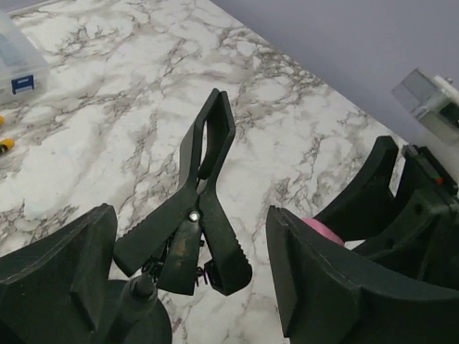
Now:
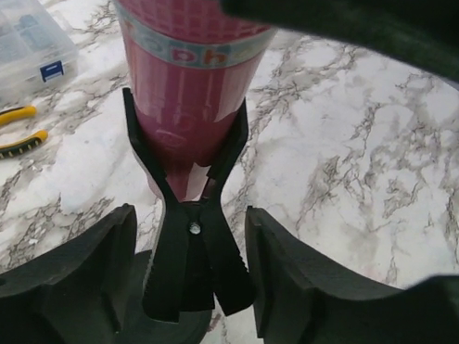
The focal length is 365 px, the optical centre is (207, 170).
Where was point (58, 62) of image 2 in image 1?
[30, 76]
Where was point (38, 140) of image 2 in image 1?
[4, 147]
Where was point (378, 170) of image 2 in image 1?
[324, 191]
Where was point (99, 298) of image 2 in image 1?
on the gripper
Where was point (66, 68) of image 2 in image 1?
[36, 83]
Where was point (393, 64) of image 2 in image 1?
[334, 103]
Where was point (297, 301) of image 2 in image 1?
on the gripper
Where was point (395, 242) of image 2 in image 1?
hidden
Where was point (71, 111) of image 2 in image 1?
[39, 124]
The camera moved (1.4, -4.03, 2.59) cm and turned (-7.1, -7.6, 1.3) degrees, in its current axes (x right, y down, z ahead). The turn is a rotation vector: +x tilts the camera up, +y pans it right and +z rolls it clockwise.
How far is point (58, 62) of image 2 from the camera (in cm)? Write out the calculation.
In image 1: (30, 76)
Lens distortion: small
Without the rotation = (30, 76) rotated by (7.1, 7.6, -1.3) degrees = (79, 36)
Shift in y = 36 - 62 = -26 px
Pixels from centre = 36 - 170 = -134 px
Depth = (focal length * move down - pixels from centre * move ahead) / shift = (365 * (-4.03) - (-134) * 2.59) / (-26) = (-1470.95 - (-347.06)) / (-26) = -1123.89 / (-26) = 43.2 cm
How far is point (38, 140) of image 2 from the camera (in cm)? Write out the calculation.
In image 1: (4, 147)
Lens distortion: small
Without the rotation = (4, 147) rotated by (7.1, 7.6, -1.3) degrees = (60, 108)
Shift in y = 108 - 140 = -32 px
Pixels from centre = 108 - 170 = -62 px
Depth = (focal length * move down - pixels from centre * move ahead) / shift = (365 * (-4.03) - (-62) * 2.59) / (-32) = (-1470.95 - (-160.58)) / (-32) = -1310.37 / (-32) = 40.9 cm
